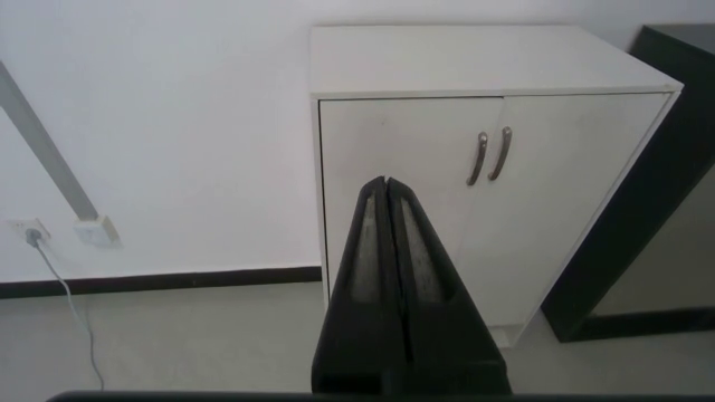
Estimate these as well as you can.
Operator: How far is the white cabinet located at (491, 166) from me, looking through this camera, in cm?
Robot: 52.9 centimetres
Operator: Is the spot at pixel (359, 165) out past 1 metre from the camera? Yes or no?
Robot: no
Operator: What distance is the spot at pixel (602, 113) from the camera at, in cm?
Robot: 49.4 centimetres
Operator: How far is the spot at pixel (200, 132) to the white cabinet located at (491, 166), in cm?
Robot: 55.9 centimetres
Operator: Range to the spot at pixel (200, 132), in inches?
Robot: 29.2 inches
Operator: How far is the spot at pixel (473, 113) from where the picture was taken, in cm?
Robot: 46.4 centimetres
